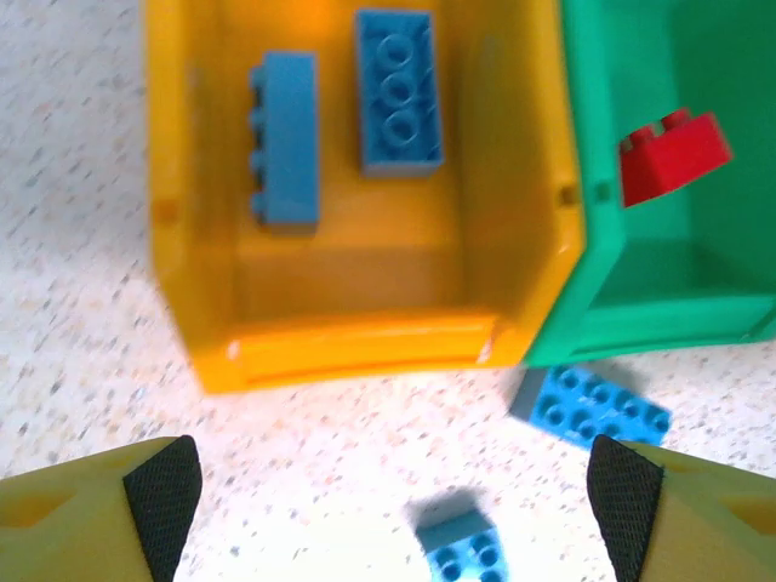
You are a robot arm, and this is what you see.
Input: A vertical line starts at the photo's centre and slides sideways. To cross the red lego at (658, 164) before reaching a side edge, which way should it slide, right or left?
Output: Right.
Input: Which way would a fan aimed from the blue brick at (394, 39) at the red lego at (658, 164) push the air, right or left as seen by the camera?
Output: Right.
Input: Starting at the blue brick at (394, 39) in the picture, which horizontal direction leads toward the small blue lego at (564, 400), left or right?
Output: Right.
